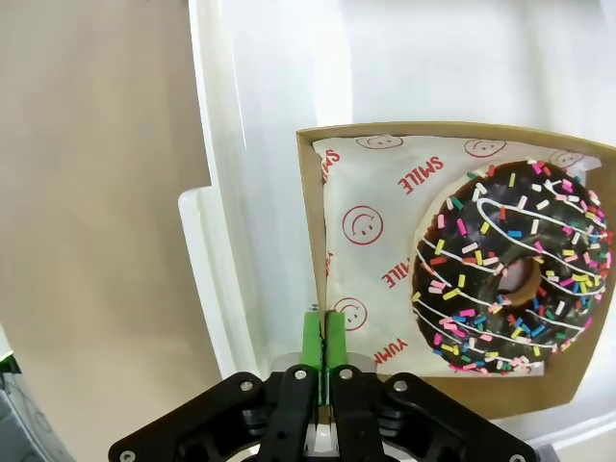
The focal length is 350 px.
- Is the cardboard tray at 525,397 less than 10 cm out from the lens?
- Nope.
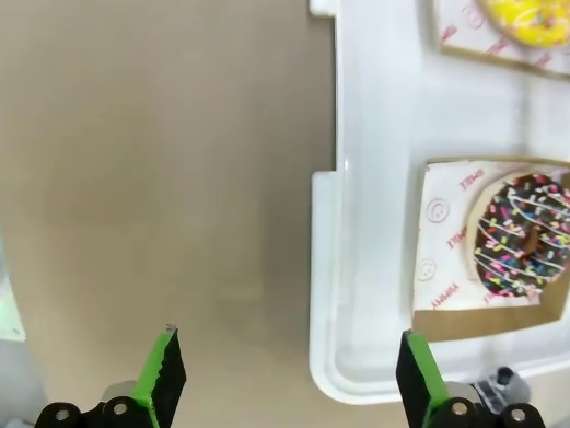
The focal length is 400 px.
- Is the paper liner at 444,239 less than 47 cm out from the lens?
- Yep.
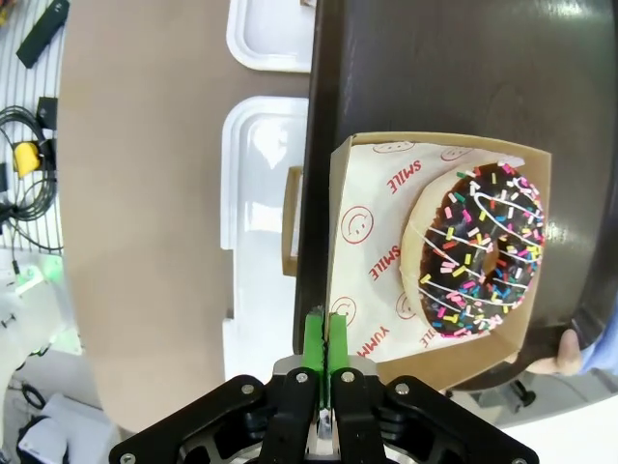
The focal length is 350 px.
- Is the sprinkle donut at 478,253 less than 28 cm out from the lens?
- Yep.
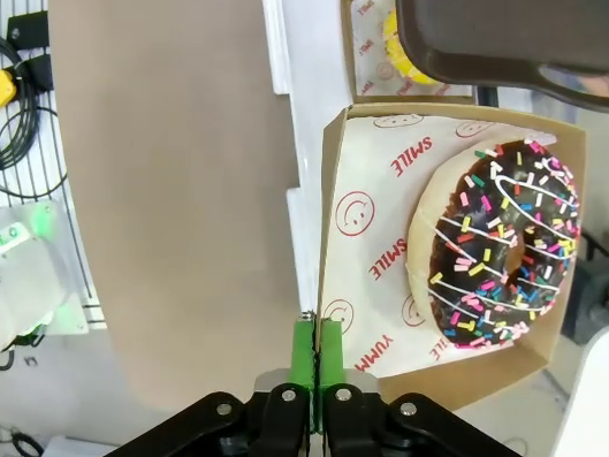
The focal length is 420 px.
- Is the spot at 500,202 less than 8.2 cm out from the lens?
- Nope.
